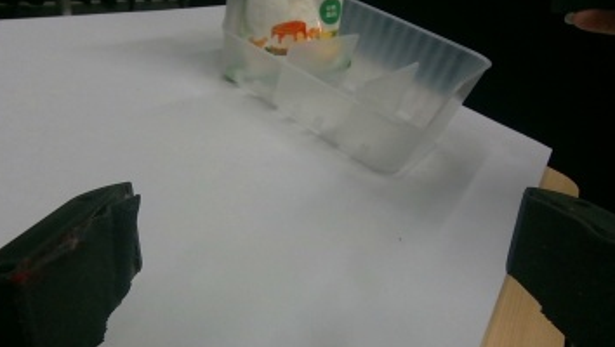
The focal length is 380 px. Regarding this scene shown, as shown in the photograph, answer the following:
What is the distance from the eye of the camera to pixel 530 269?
8.3 cm

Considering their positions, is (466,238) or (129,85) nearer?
(466,238)

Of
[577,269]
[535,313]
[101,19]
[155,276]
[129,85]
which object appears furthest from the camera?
[101,19]

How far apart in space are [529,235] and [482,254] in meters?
0.218

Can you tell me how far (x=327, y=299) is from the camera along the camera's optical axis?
0.695 feet

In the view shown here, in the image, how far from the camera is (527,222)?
0.279 ft

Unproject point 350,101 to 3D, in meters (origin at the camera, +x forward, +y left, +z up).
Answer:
(0.310, -0.034, 0.058)

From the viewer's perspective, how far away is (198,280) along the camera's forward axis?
0.650 ft

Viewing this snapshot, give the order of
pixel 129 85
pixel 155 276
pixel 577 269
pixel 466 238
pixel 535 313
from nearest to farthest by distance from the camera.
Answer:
pixel 577 269 → pixel 155 276 → pixel 535 313 → pixel 466 238 → pixel 129 85

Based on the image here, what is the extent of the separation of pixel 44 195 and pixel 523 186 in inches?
15.98

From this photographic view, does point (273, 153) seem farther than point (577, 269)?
Yes

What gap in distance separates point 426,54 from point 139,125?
0.928ft

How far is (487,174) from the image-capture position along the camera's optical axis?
1.249 ft

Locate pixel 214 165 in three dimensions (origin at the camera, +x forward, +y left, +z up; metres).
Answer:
(0.278, 0.069, 0.006)

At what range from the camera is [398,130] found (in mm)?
300

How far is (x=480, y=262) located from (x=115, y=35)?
419mm

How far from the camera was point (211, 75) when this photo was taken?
39.0 cm

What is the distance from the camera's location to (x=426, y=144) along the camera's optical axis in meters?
0.344

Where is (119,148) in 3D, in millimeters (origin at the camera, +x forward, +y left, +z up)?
(263, 135, 18)

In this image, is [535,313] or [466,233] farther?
[466,233]

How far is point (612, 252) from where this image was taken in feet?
0.218

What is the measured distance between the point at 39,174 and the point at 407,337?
0.784ft

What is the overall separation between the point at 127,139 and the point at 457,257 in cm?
25.4
